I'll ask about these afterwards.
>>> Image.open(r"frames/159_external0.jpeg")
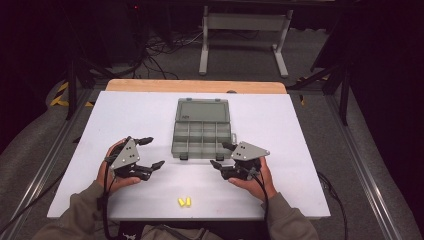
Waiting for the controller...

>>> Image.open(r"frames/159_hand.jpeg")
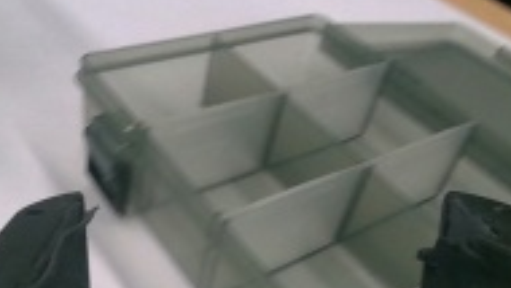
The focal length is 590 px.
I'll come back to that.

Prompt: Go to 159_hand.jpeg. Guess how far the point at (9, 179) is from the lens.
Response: 0.228 m

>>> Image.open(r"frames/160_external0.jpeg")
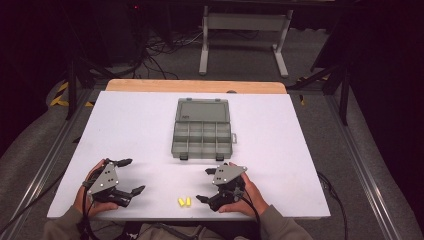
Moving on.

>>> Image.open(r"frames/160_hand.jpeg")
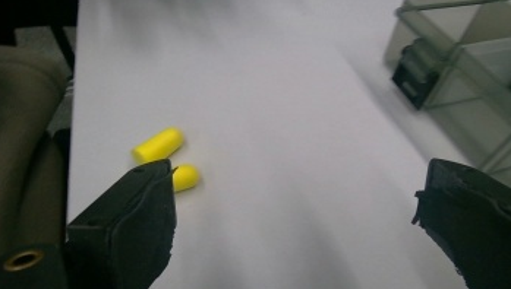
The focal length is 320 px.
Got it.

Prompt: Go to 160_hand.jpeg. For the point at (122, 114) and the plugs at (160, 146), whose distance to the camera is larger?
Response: The point at (122, 114)

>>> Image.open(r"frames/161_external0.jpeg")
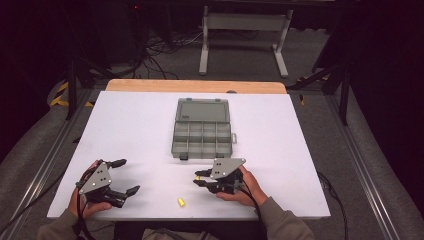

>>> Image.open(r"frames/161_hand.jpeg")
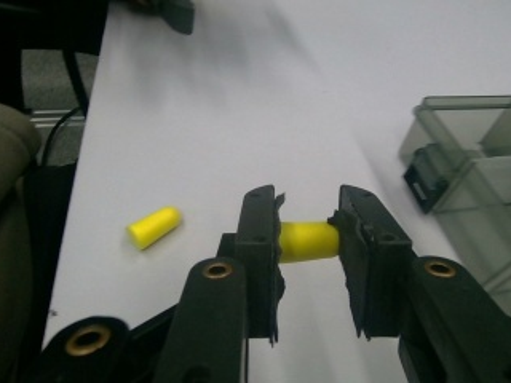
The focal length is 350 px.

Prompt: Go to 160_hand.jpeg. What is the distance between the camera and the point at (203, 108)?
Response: 0.179 m

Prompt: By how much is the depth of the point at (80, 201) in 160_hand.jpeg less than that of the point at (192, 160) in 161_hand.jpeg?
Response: 0.064 m

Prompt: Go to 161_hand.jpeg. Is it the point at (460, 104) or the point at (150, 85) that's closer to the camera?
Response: The point at (460, 104)

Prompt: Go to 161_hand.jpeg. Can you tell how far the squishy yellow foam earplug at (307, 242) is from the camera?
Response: 0.094 m

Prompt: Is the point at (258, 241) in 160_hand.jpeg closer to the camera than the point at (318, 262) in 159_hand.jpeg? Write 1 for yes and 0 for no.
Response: 1

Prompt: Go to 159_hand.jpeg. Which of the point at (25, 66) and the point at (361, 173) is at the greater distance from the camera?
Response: The point at (25, 66)

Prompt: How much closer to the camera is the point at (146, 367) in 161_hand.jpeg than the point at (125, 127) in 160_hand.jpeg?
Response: 0.106 m

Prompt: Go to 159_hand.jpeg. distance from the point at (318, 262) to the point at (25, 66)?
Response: 0.179 m

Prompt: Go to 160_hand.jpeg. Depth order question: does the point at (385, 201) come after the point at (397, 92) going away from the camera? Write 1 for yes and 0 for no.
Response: 0

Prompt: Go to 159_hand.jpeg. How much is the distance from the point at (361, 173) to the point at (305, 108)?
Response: 0.054 m

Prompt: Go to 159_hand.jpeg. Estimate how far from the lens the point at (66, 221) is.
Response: 0.083 m

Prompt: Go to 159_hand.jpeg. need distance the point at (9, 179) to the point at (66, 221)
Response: 0.162 m

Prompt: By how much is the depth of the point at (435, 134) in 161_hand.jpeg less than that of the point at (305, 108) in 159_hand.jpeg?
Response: 0.079 m

